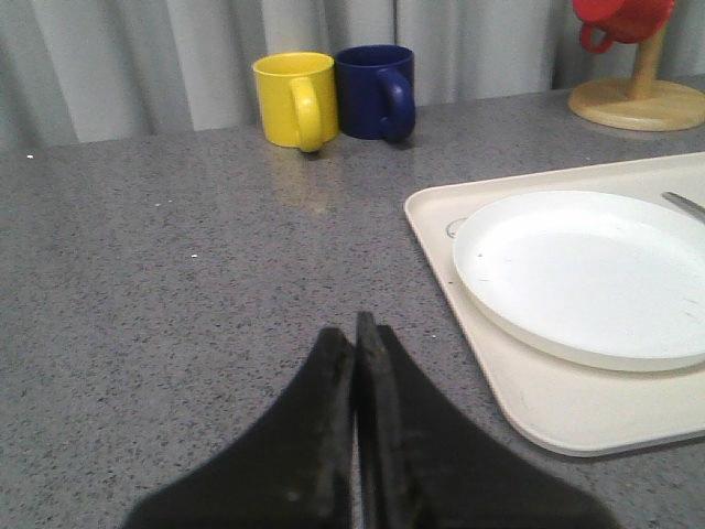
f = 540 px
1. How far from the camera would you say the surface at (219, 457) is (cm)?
It's about 6.7 cm away.
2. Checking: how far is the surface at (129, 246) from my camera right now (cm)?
44.8 cm, roughly.
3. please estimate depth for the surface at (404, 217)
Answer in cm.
I'd estimate 45.9 cm.
